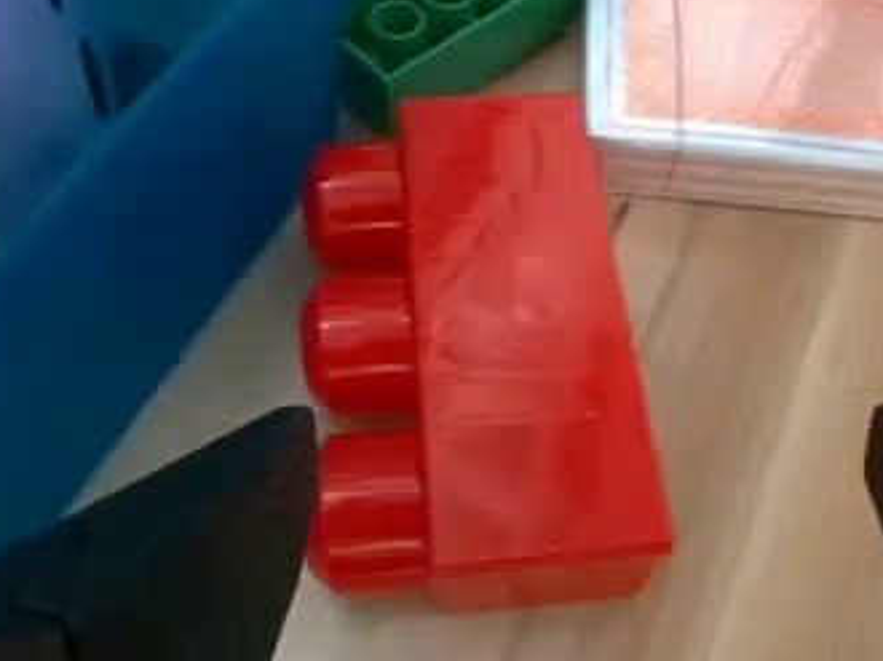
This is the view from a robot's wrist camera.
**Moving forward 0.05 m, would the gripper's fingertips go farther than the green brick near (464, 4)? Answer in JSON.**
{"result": false}

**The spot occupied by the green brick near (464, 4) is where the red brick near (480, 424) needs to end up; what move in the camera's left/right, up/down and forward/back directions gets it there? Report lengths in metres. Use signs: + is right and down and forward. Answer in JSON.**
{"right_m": -0.007, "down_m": -0.090, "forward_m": 0.065}

